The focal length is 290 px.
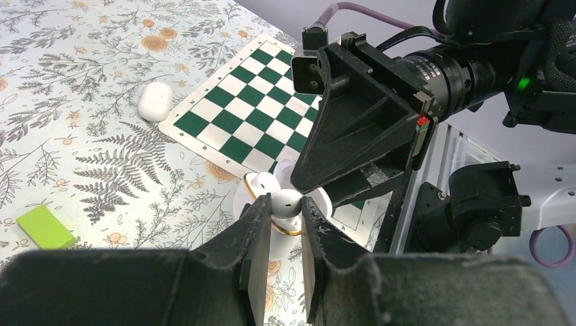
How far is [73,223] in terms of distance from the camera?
0.30m

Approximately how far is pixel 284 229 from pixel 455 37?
193 millimetres

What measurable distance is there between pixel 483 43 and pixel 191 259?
0.825 ft

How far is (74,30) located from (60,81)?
115 mm

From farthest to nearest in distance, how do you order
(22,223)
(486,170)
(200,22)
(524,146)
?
(524,146), (200,22), (486,170), (22,223)

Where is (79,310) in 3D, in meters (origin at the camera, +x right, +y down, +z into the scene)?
(-0.022, 0.015, 0.030)

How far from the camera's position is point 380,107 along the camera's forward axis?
0.18 meters

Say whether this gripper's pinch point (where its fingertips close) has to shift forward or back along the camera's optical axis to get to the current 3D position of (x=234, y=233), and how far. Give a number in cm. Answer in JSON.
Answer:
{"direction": "back", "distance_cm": 5.6}

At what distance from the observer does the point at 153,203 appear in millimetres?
342

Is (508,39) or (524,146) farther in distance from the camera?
(524,146)

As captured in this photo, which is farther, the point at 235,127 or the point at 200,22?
the point at 200,22

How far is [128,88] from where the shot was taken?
42.1 centimetres

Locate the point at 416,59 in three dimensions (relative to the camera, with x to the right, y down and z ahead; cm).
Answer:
(9.3, -7.8, 21.3)

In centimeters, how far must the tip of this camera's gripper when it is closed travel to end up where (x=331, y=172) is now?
3.5

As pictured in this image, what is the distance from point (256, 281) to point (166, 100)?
385 millimetres

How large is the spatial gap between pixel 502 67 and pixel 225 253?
0.25 meters

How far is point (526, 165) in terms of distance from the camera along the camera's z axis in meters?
0.33

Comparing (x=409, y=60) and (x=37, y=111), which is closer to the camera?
(x=409, y=60)

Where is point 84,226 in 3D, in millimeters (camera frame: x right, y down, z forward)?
(-216, 64, 305)

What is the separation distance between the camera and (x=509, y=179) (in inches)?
12.93

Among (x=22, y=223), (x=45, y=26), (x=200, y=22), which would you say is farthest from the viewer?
(x=200, y=22)

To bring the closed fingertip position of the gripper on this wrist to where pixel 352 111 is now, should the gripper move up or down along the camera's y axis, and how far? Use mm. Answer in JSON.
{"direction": "up", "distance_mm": 55}

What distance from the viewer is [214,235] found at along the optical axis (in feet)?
1.13

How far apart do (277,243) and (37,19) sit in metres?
0.54

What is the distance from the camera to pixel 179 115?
1.386 ft

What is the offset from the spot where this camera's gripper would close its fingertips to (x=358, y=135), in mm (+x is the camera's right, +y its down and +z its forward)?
(45, -38, 32)

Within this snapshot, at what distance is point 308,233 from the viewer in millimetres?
97
